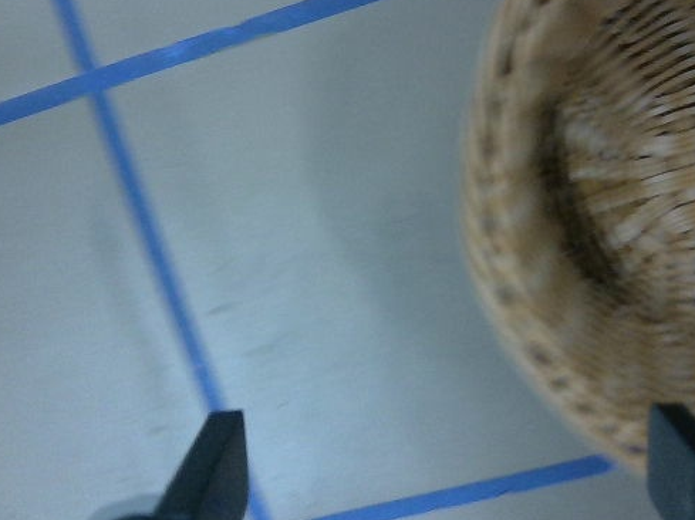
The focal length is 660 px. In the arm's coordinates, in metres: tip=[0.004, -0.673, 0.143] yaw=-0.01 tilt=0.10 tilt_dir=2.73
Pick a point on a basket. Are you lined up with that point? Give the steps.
Basket: pixel (657, 255)
Spot straight below the gripper: (450, 287)
Gap right in the image: about 0.087 m
Gap up in the image: about 0.017 m
Image right, in the arm's axes = (cos(yaw), sin(yaw)) = (cos(-0.01), sin(-0.01)) = (1.000, -0.010)
Image up, in the arm's axes = (-sin(yaw), cos(yaw)) = (0.010, 1.000)
Move = gap right * image right + gap up * image up = 0.087 * (1.000, -0.010) + 0.017 * (0.010, 1.000) = (0.087, 0.016) m
New position = tip + move = (0.004, -0.673) + (0.087, 0.016) = (0.091, -0.657) m
Distance to move = sqrt(0.087^2 + 0.016^2) = 0.088 m
Lined up (within 0.02 m)? 0.088 >= 0.02, so no
